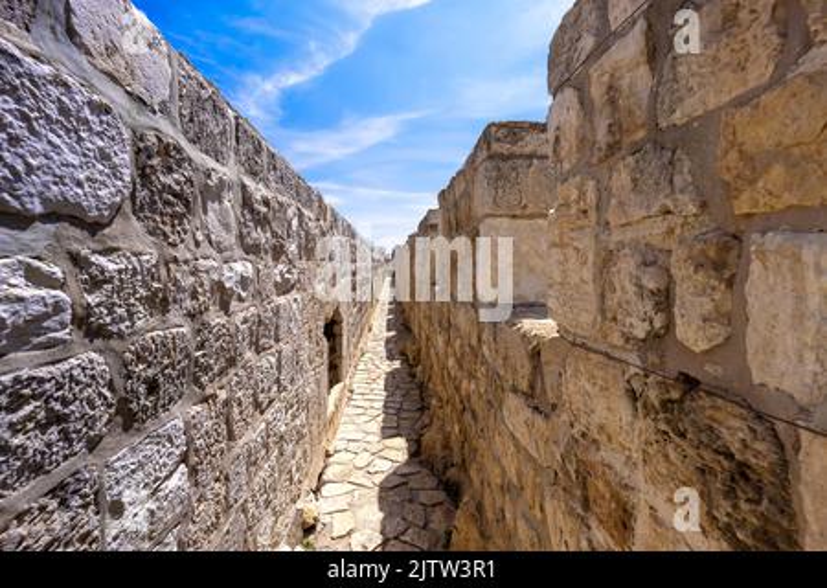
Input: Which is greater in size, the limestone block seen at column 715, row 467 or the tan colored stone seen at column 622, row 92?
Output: the limestone block
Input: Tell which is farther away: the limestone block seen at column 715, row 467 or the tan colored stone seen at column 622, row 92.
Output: the tan colored stone
